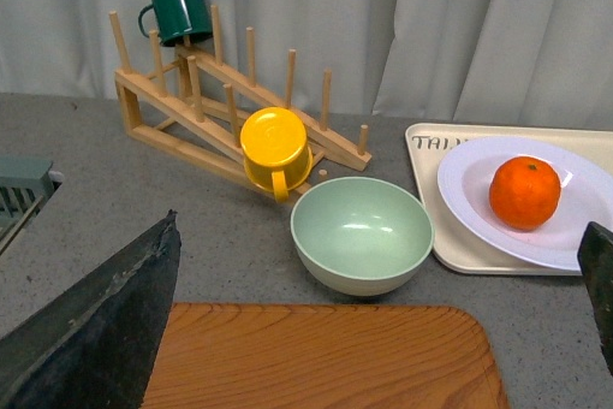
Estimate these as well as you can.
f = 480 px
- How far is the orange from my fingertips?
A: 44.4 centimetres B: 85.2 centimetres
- A
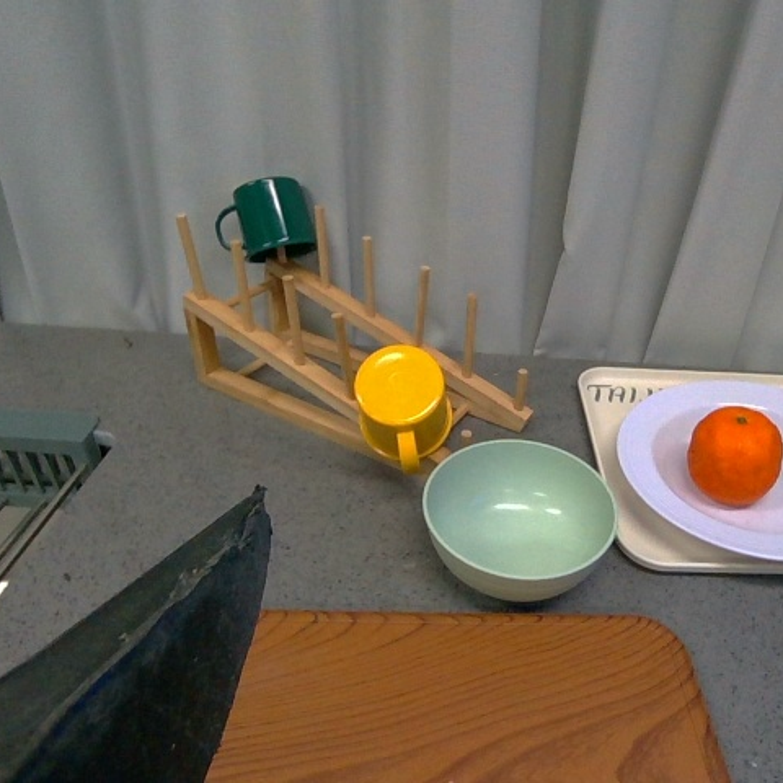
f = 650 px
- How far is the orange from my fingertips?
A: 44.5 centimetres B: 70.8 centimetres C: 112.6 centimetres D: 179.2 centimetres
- A
